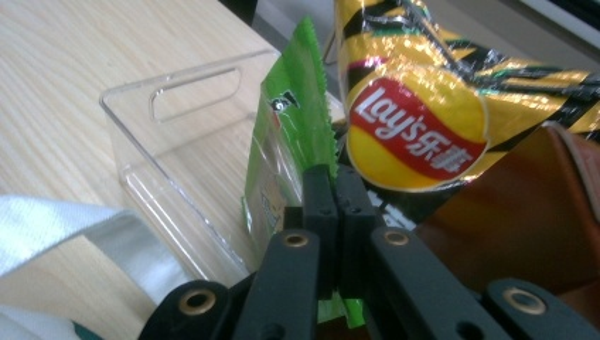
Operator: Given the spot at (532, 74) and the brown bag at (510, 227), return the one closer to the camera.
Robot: brown bag at (510, 227)
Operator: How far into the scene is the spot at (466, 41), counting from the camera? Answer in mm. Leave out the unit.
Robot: 149
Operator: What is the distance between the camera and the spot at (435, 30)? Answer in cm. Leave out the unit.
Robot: 13.6
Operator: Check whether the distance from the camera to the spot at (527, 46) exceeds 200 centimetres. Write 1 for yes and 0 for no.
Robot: 0
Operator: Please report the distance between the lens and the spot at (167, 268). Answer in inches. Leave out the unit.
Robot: 7.0
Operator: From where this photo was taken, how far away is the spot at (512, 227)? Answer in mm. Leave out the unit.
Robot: 78
